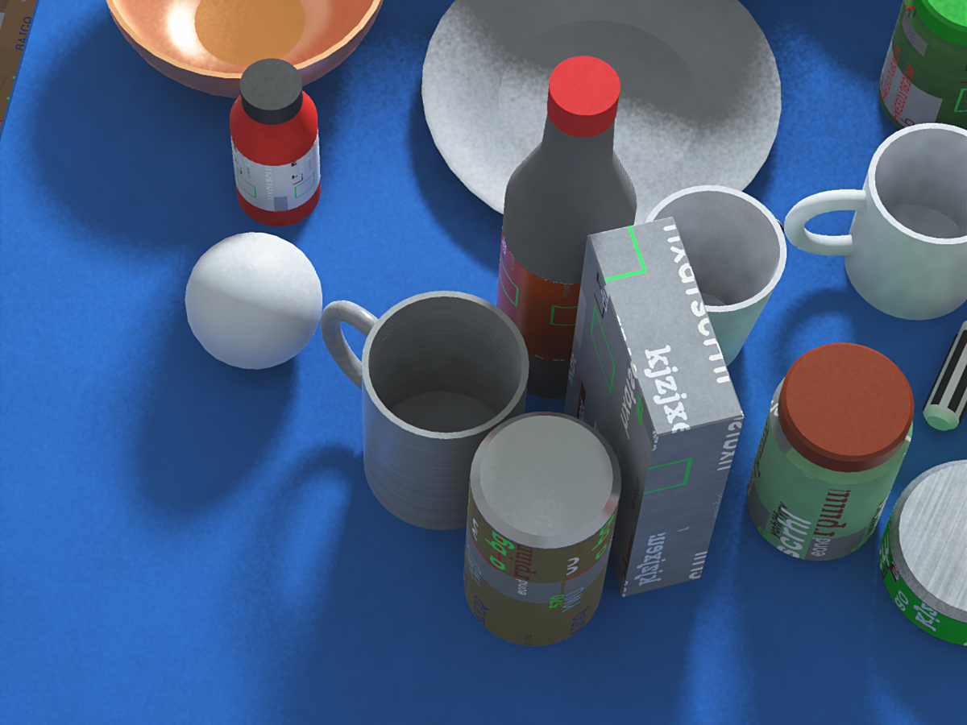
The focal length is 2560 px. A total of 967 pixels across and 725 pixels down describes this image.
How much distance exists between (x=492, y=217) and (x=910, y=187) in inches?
8.43

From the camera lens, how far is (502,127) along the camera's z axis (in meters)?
1.334

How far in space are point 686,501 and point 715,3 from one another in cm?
34.1

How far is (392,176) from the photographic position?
4.342 feet

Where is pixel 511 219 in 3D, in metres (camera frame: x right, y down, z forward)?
(0.013, -0.064, 1.151)

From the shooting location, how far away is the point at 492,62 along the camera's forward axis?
53.15 inches

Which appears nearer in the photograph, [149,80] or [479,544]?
[479,544]

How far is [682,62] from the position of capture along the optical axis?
1358mm

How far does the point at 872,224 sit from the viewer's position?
4.098ft

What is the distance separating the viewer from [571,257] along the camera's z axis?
1144mm

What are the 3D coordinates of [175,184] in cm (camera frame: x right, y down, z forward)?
(-15.9, -9.1, 131.7)

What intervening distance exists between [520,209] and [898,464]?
20.7cm

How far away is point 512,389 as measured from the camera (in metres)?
1.210

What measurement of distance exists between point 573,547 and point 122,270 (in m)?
0.317

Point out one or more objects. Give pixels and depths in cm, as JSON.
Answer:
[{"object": "box", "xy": [653, 399], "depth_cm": 107.2}]

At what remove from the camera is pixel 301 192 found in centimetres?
128.7

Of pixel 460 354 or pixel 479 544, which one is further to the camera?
pixel 460 354

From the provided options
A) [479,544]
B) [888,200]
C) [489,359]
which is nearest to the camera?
[479,544]
